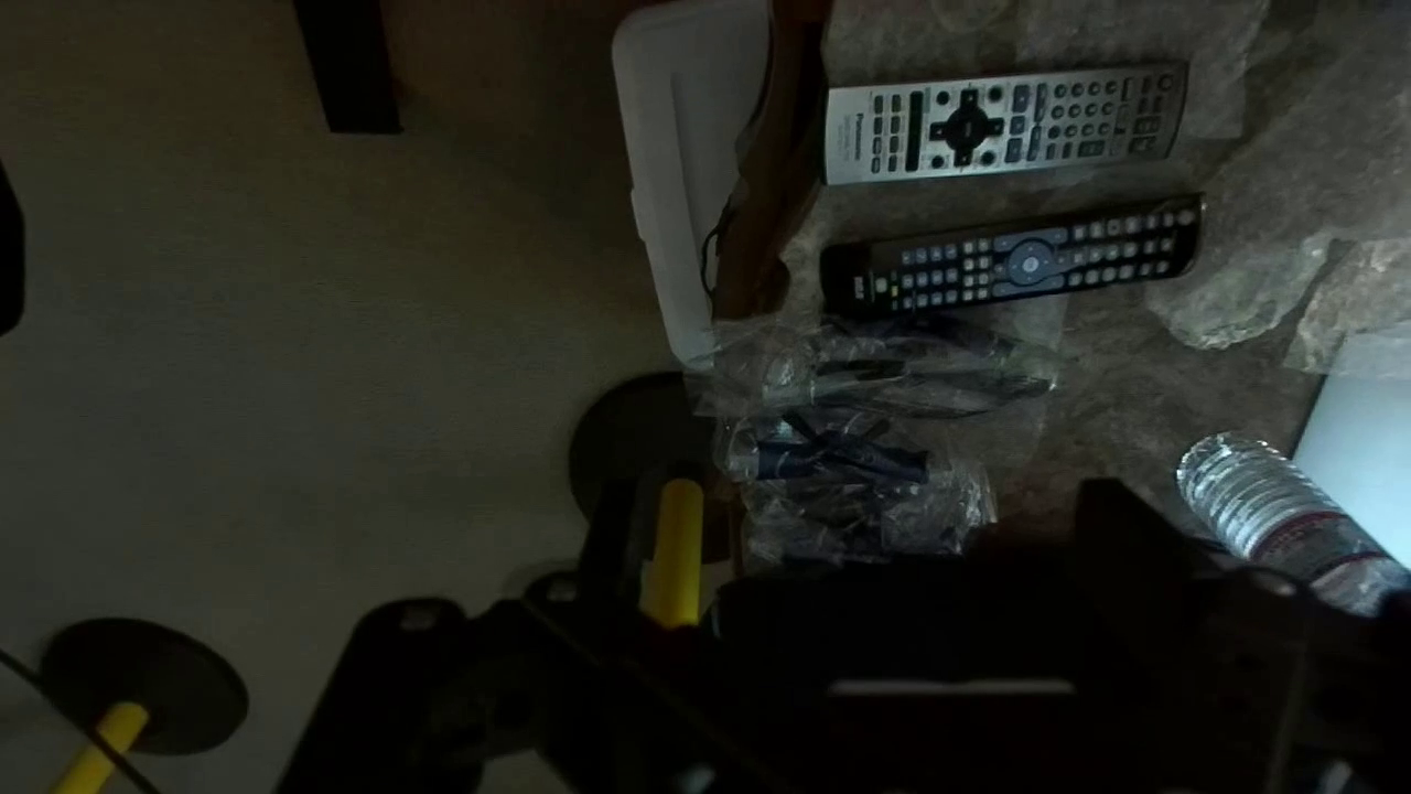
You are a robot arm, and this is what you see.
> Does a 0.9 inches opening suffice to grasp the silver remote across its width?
No
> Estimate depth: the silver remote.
17 inches
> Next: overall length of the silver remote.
8 inches
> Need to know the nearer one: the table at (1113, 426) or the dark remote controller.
The dark remote controller
